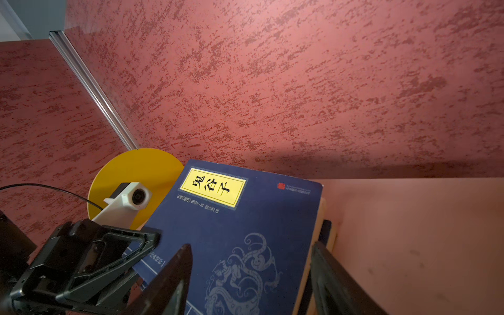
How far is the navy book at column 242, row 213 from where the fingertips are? 7 cm
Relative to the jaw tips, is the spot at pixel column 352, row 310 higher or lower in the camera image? lower
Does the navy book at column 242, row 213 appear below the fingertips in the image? no
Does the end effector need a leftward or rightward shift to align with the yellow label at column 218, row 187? left
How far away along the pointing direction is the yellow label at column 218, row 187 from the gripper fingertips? 9 cm
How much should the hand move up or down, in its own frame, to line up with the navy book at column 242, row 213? down by 3 cm
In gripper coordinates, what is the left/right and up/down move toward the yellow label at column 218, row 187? left by 3 cm, then down by 3 cm
